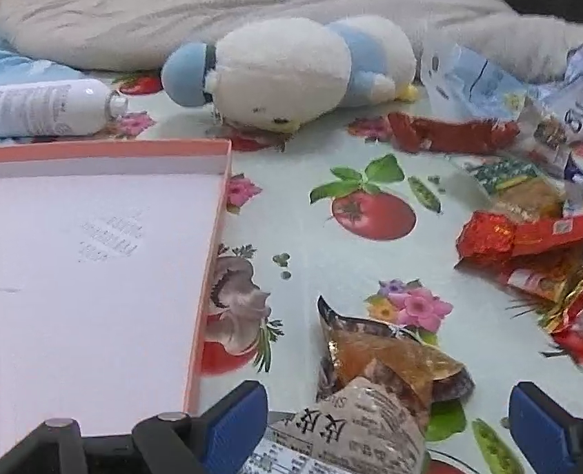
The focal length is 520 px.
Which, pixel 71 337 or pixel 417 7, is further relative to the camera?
pixel 417 7

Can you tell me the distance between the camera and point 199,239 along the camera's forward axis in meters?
0.379

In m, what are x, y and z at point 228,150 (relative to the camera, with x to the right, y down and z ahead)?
(-0.053, -0.072, 0.425)

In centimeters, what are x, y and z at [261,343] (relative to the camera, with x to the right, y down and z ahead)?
(-1.9, 6.4, 30.9)

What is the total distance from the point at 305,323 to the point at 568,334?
0.180 meters

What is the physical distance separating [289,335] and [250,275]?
0.195ft

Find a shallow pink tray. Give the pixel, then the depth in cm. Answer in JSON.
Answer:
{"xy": [11, 287], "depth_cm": 33.4}

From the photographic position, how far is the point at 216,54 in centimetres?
46.0

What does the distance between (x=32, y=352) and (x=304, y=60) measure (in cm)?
32.3

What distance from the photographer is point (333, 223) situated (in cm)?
40.0

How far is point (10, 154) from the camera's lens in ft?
1.425

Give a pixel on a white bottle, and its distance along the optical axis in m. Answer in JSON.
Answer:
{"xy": [32, 110], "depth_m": 0.482}

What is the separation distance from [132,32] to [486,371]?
58.0 centimetres

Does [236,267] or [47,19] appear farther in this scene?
[47,19]

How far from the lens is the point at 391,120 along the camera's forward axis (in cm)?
49.3

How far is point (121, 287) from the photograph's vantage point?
33.9cm

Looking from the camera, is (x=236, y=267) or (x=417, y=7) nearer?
(x=236, y=267)

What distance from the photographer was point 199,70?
1.507 feet

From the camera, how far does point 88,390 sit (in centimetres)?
27.3
